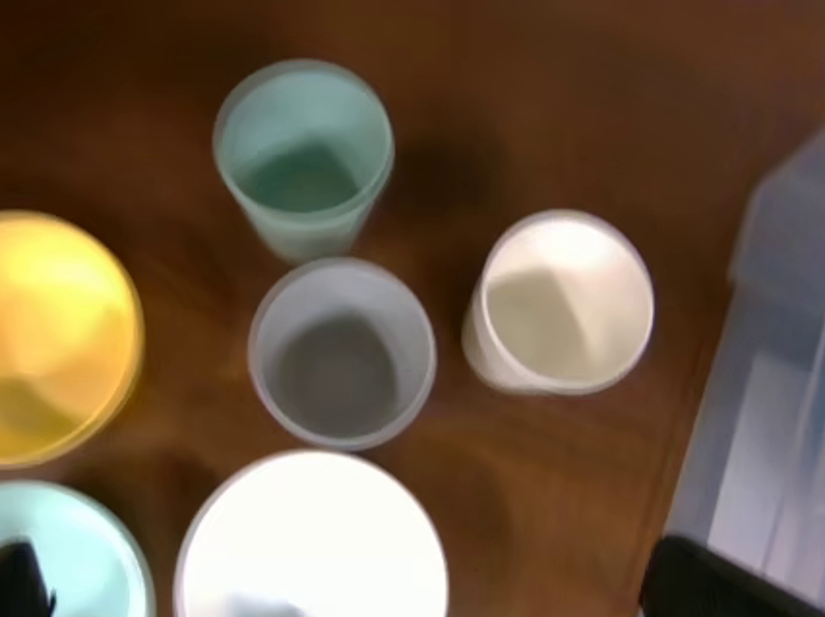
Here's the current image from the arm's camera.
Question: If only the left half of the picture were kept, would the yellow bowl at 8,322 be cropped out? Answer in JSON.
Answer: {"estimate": "no"}

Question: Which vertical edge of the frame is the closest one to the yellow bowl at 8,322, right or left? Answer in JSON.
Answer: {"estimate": "left"}

